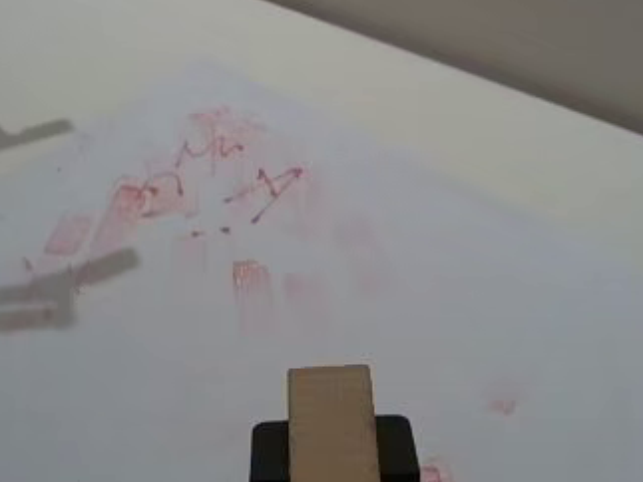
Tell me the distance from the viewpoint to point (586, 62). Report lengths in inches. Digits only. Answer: 13.1
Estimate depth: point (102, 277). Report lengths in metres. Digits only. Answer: 0.274
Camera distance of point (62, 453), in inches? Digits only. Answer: 9.2
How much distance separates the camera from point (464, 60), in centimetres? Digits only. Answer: 36.5
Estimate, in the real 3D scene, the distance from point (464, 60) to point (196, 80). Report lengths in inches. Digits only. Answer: 4.9
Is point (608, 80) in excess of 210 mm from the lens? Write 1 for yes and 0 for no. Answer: 1
